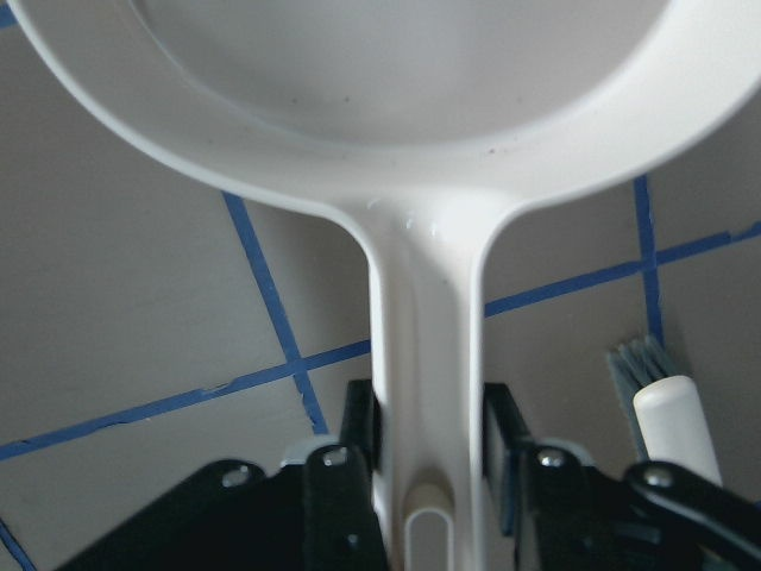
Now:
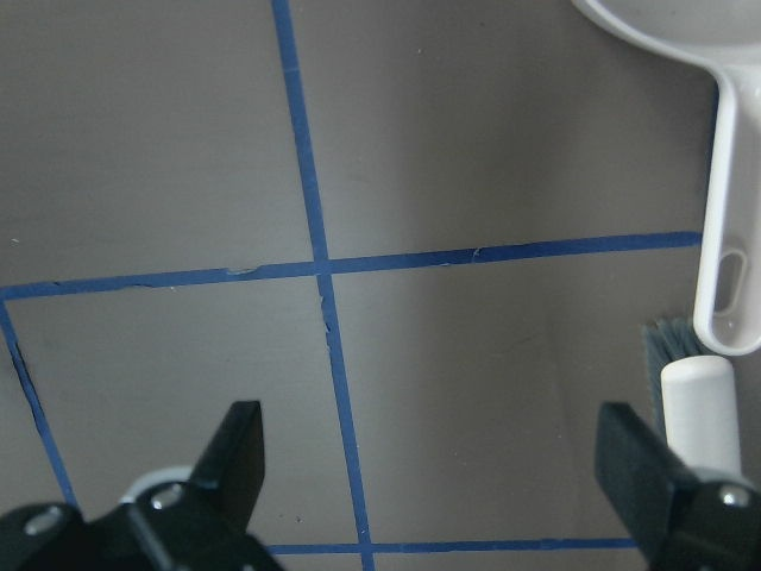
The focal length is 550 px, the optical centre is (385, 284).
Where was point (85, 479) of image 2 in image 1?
out of view
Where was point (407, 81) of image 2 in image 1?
hidden
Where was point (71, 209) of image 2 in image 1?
[25, 367]
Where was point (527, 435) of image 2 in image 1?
hidden
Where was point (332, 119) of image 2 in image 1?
[278, 227]
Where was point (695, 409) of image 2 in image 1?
[669, 427]
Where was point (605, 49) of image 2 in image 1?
hidden
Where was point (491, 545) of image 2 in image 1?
out of view
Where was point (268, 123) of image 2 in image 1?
[214, 244]
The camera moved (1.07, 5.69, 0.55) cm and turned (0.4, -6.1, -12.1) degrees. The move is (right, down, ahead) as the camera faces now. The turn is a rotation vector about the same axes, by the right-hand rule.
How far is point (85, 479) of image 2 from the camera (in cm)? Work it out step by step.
In image 1: out of view, so can't triangulate
Depth ≈ 41.4 cm
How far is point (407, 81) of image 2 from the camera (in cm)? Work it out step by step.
In image 1: hidden, so can't triangulate
Depth ≈ 31.9 cm
